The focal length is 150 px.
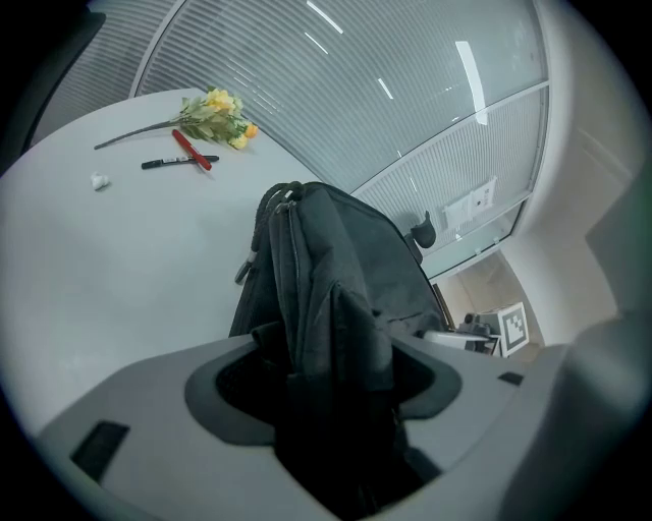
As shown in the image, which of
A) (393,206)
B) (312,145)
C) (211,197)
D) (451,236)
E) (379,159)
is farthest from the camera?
(451,236)

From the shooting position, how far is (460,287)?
4.345 m

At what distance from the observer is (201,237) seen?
0.154 metres

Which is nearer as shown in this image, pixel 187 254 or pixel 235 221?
pixel 187 254

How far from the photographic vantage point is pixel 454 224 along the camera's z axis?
102.5cm

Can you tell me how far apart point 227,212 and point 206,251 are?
0.257 ft

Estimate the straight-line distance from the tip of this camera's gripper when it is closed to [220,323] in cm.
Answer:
12.1

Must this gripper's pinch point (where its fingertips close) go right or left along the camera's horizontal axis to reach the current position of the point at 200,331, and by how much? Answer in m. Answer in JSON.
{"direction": "left", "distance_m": 0.128}

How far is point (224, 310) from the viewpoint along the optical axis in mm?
142

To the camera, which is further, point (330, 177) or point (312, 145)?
point (330, 177)

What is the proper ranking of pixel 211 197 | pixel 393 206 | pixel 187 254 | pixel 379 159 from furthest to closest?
pixel 393 206
pixel 379 159
pixel 211 197
pixel 187 254

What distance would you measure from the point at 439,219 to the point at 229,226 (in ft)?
4.147

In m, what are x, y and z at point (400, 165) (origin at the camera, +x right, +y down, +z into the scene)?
(0.350, -0.453, 0.625)

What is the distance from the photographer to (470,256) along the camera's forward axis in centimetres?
168.3

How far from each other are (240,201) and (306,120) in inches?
18.68

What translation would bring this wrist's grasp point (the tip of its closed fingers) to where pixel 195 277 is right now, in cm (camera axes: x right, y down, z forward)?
(-14.6, -3.5, 2.1)

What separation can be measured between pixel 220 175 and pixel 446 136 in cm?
90.9

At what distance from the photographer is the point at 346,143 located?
1.770 feet

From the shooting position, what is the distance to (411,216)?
921mm

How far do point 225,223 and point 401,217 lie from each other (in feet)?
3.239

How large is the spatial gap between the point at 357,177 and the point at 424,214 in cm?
57.2

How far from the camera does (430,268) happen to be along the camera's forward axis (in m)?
1.718

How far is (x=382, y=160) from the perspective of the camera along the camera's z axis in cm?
60.8

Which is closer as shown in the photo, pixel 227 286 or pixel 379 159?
pixel 227 286

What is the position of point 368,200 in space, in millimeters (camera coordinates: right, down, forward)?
(221, -320, 787)

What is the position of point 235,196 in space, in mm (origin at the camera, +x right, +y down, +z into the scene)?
(-153, -106, 225)
